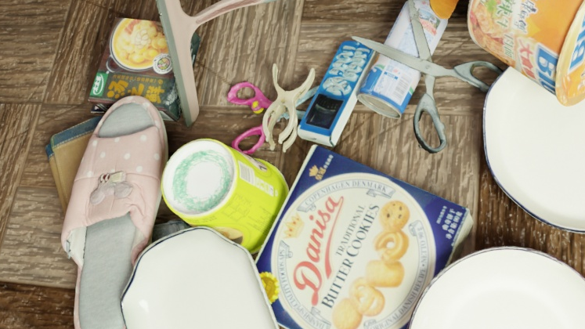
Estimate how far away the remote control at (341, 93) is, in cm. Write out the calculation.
Opposite edges: (362, 44), (314, 142)
True span parallel to the image plane: about 12.1 cm
Span in pixels = sqrt((362 - 314)^2 + (142 - 44)^2) = 109 px
Focal length: about 720 px
Distance = focal length * true span / span in pixels = 720 * 12.1 / 109 = 79.9 cm
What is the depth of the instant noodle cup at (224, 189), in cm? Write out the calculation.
Opposite edges: (166, 163), (276, 216)
True span parallel to the image plane: about 12.6 cm
Span in pixels = sqrt((276 - 166)^2 + (216 - 163)^2) = 122 px
Distance = focal length * true span / span in pixels = 720 * 12.6 / 122 = 74.4 cm
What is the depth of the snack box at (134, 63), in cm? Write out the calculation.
Opposite edges: (159, 23), (160, 112)
True span parallel to the image plane: about 10.8 cm
Span in pixels = sqrt((160 - 159)^2 + (112 - 23)^2) = 89 px
Distance = focal length * true span / span in pixels = 720 * 10.8 / 89 = 87.4 cm
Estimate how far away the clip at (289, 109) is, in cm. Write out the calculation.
Opposite edges: (314, 68), (270, 150)
True span parallel to the image plane: about 10.4 cm
Span in pixels = sqrt((314 - 270)^2 + (150 - 68)^2) = 93 px
Distance = focal length * true span / span in pixels = 720 * 10.4 / 93 = 80.5 cm
